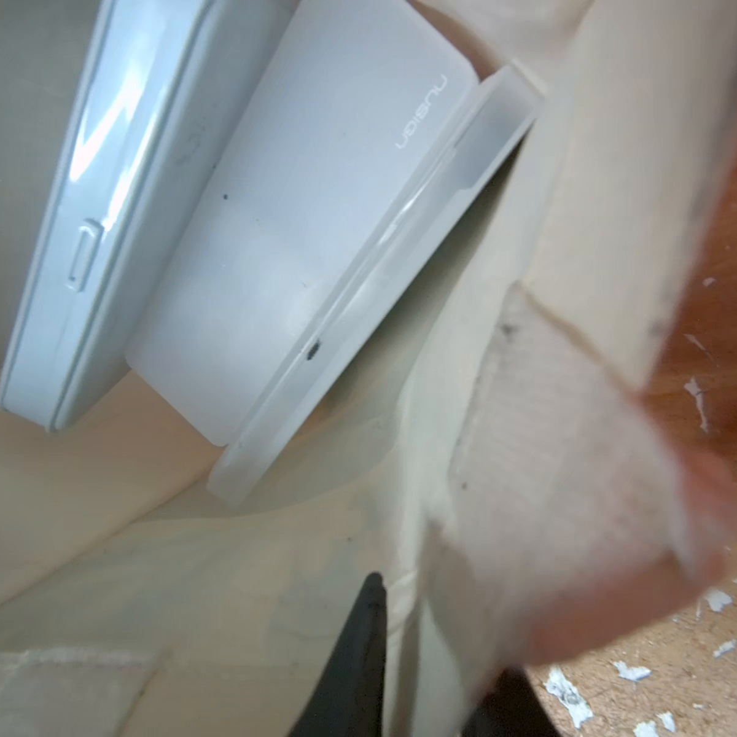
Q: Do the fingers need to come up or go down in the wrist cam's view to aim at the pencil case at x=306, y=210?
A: up
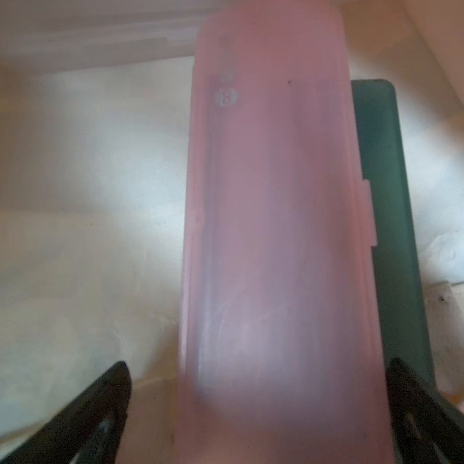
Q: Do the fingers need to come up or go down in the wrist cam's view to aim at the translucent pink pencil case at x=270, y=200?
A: up
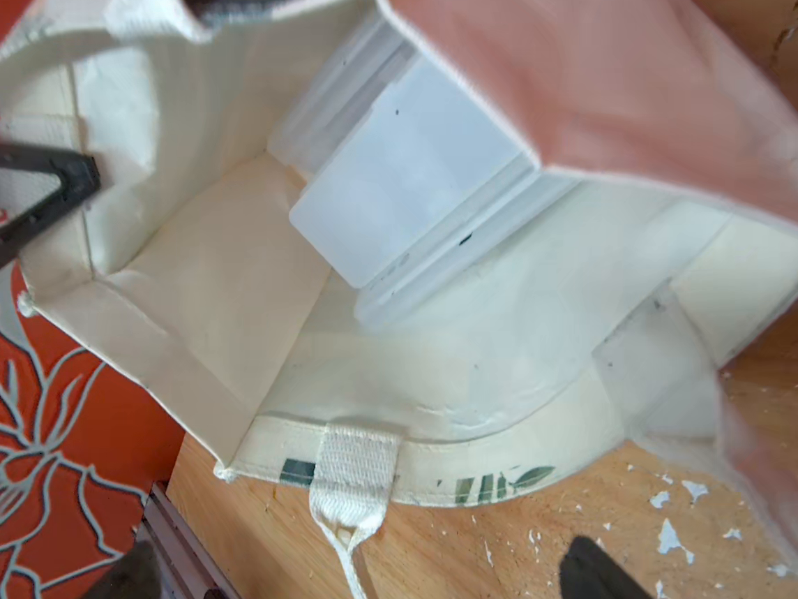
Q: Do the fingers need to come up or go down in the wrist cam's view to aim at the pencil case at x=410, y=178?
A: up
